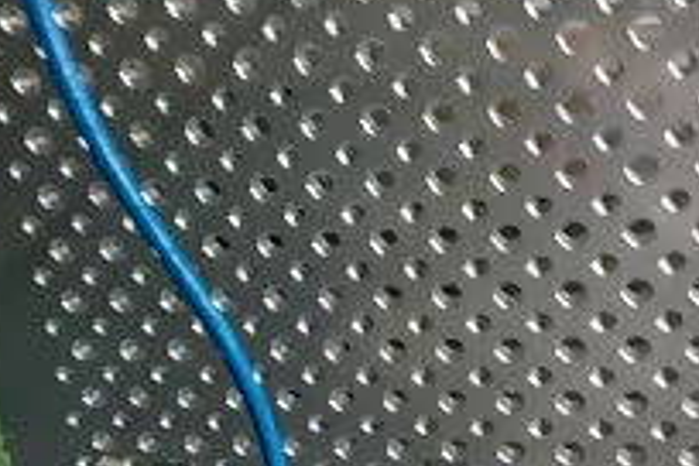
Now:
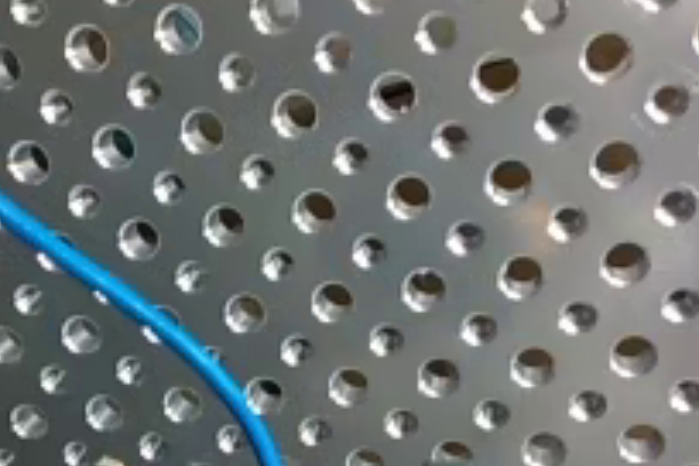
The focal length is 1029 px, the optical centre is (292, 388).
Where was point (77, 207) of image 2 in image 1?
[300, 325]
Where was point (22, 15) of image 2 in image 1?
[288, 217]
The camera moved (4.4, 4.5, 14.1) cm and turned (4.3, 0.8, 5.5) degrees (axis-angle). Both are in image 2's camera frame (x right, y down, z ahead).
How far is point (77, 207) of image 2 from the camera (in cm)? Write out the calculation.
In image 1: (300, 325)
Lens distortion: small
With the camera's turn undone = (300, 325) rotated by (-4.3, -0.8, -5.5) degrees = (283, 402)
Parallax in x = 283 - 77 = 206 px
Pixels from centre = 283 - 292 = -9 px
Depth = (focal length · move right - pixels from centre · move ahead) / parallax = (1029 · 4.4 - (-9) · 14.1) / 206 = (4527.6 - (-126.9)) / 206 = 4654.5 / 206 = 22.6 cm
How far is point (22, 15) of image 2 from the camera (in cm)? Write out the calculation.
In image 1: (288, 217)
Lens distortion: small
With the camera's turn undone = (288, 217) rotated by (-4.3, -0.8, -5.5) degrees = (261, 297)
Parallax in y = 297 - 15 = 282 px
Pixels from centre = 297 - 388 = -91 px
Depth = (focal length · move down - pixels from centre · move ahead) / parallax = (1029 · 4.5 - (-91) · 14.1) / 282 = (4630.5 - (-1283.1)) / 282 = 5913.6 / 282 = 21.0 cm
